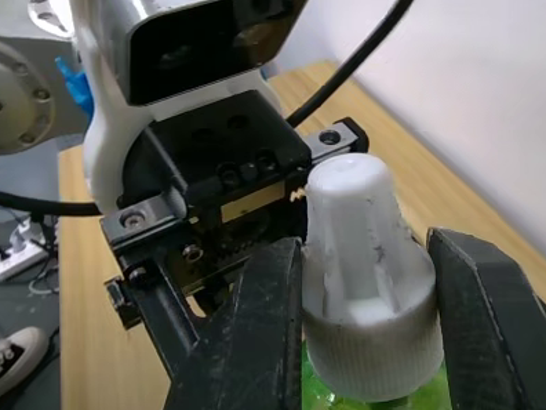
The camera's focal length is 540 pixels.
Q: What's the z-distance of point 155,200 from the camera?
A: 14.5cm.
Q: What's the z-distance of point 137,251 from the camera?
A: 13.8cm.
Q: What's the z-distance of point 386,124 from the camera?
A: 47.0cm.
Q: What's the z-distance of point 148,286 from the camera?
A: 13.9cm.
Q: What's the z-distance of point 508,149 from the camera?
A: 38.9cm.
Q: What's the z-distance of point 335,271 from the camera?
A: 9.0cm.
